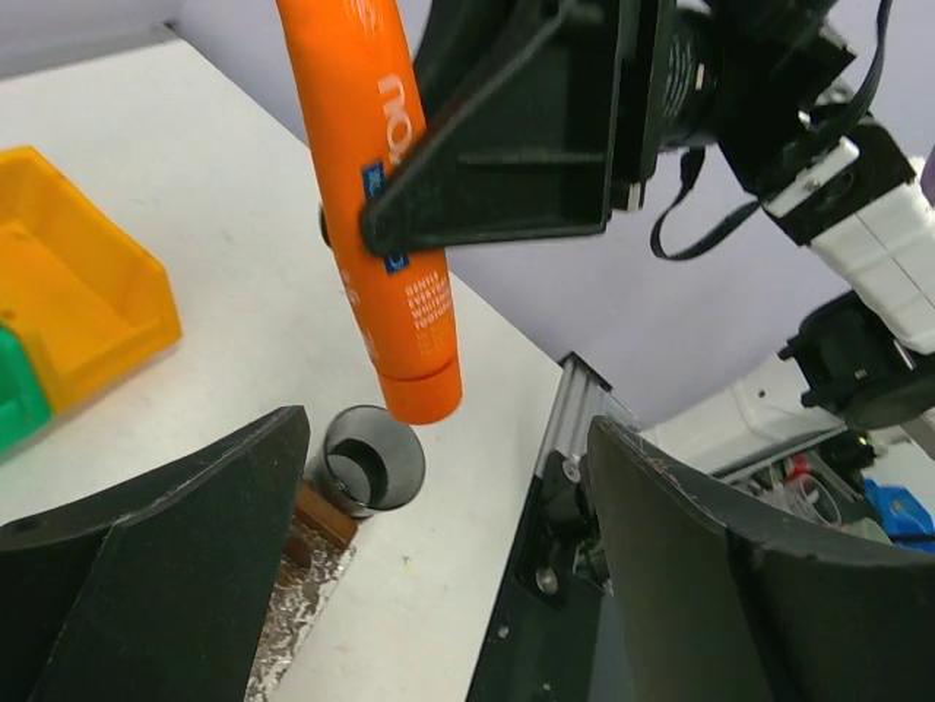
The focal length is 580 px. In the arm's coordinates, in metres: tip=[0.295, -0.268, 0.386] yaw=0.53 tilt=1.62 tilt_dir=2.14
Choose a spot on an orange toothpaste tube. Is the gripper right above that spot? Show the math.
Orange toothpaste tube: at (348, 51)
Going straight down, the gripper lands at: (135, 694)
Error right in the image ≈ -0.060 m, ignoring height (the point only appears right of the landing spot because of the viewpoint)
Error up in the image ≈ 0.052 m
Image right, in the arm's axes = (cos(yaw), sin(yaw)) = (cos(0.53), sin(0.53)) = (0.863, 0.506)
Image up, in the arm's axes = (-sin(yaw), cos(yaw)) = (-0.506, 0.863)
Move = error right × image right + error up × image up = -0.060 × (0.863, 0.506) + 0.052 × (-0.506, 0.863) = (-0.078, 0.015) m
Goal = tip + move = (0.295, -0.268) + (-0.078, 0.015) = (0.217, -0.253) m
Distance to move = √((-0.078)² + 0.015²) = 0.079 m
Lined up (within 0.02 m)? 0.079 ≥ 0.02, so no
